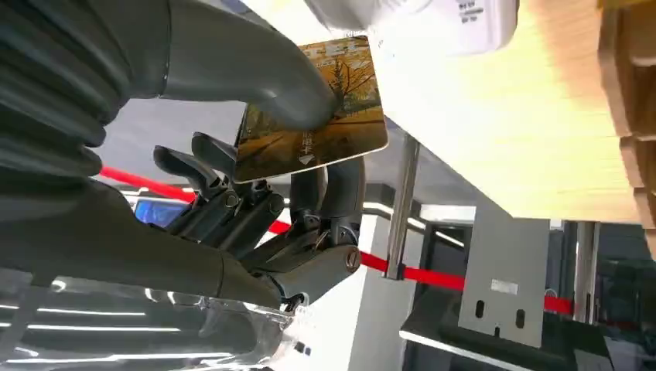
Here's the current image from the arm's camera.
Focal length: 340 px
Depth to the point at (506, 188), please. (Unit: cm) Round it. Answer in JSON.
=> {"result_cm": 42}
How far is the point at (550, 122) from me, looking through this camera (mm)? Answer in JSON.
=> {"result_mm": 258}
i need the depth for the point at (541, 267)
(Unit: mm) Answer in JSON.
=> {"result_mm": 903}
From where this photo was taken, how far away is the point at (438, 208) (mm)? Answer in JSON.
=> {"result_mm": 3644}
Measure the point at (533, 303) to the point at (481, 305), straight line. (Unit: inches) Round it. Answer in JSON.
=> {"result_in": 5}
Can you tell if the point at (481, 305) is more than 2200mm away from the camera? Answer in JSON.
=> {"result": false}
